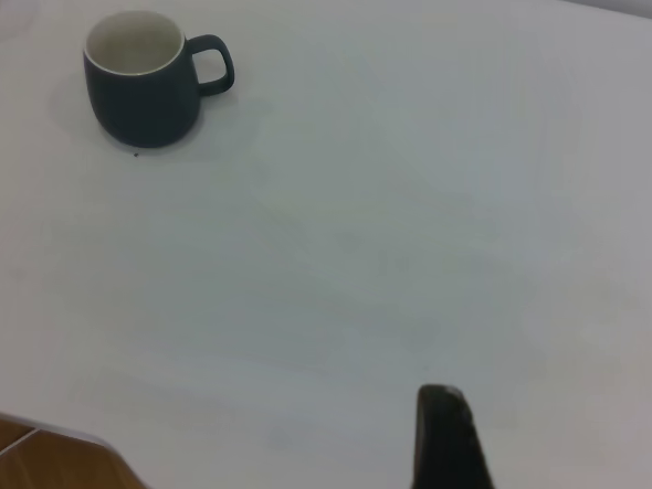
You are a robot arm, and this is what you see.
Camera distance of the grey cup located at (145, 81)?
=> Estimated at 0.526 meters.
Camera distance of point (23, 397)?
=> Estimated at 0.471 meters.
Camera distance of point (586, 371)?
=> Estimated at 0.506 meters.
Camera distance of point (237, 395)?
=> Estimated at 0.480 meters.
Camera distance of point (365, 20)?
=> Estimated at 0.694 meters.
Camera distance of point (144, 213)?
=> Estimated at 0.557 meters.
